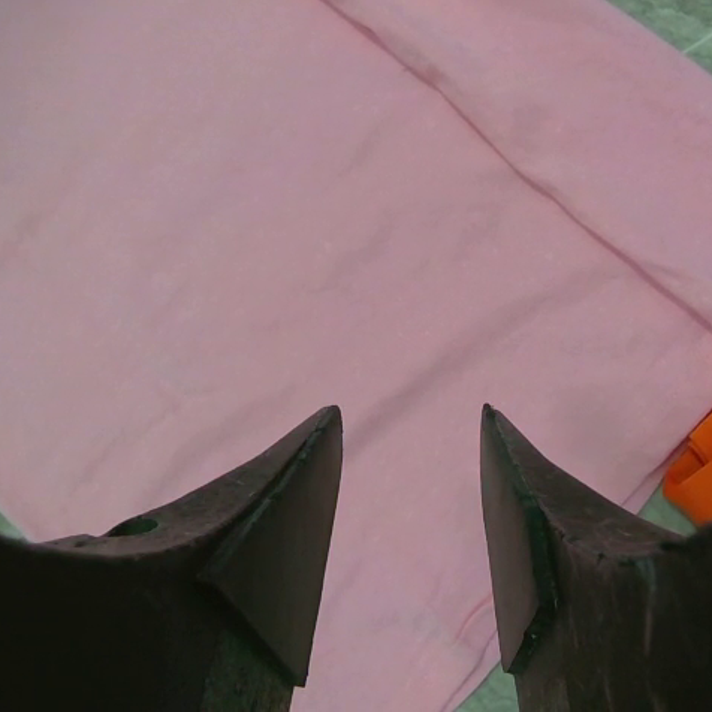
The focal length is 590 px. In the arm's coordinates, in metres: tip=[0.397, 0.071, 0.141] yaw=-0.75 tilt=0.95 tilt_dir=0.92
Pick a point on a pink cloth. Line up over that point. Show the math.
Pink cloth: pixel (223, 225)
Going straight down, the gripper lands at: (459, 406)
Offset right in the image ≈ -0.119 m
Offset up in the image ≈ 0.090 m
Image right, in the arm's axes = (cos(yaw), sin(yaw)) = (cos(-0.75), sin(-0.75)) = (0.732, -0.682)
Image up, in the arm's axes = (-sin(yaw), cos(yaw)) = (0.682, 0.732)
Move = offset right · image right + offset up · image up = -0.119 · (0.732, -0.682) + 0.090 · (0.682, 0.732) = (-0.026, 0.147) m
Goal = tip + move = (0.397, 0.071) + (-0.026, 0.147) = (0.371, 0.218) m
Distance to move = √((-0.026)² + 0.147²) = 0.149 m
Lined up before the move (within 0.02 m)? 0.149 ≥ 0.02, so no
